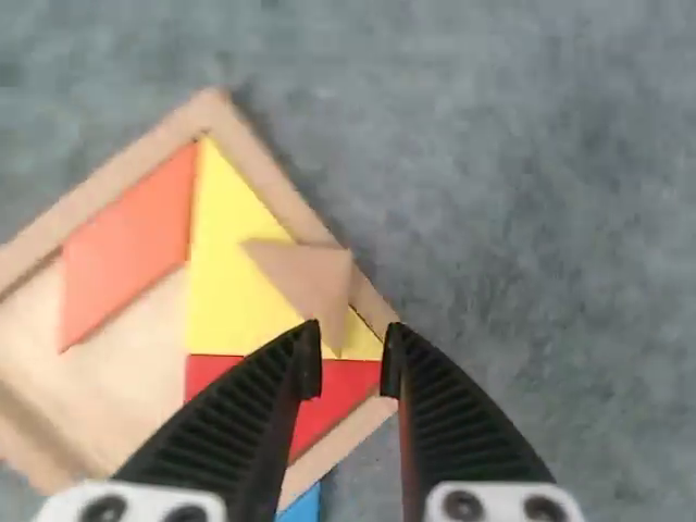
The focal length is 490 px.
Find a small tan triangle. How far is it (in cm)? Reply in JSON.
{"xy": [312, 277], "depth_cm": 16.3}
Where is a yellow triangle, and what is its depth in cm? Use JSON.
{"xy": [237, 310], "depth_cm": 16.2}
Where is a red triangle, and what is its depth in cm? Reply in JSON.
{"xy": [351, 381], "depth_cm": 17.0}
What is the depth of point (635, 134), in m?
0.193
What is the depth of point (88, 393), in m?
0.164
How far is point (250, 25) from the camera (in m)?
0.166
